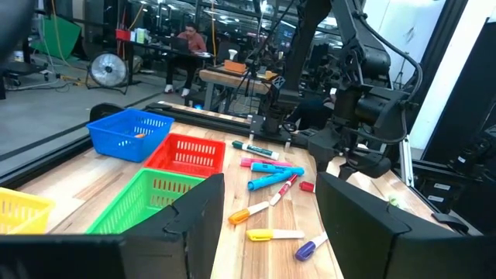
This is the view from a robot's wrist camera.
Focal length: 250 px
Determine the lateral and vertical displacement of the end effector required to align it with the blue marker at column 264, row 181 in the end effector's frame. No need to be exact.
right 2cm and down 18cm

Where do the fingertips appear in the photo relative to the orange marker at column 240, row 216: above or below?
above

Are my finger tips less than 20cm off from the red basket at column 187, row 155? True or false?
false

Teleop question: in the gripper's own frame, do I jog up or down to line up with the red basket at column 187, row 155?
down

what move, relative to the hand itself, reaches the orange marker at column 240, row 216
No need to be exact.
left 2cm, down 18cm and forward 22cm

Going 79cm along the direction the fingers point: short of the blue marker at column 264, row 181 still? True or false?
false

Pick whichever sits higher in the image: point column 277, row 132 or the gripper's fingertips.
point column 277, row 132

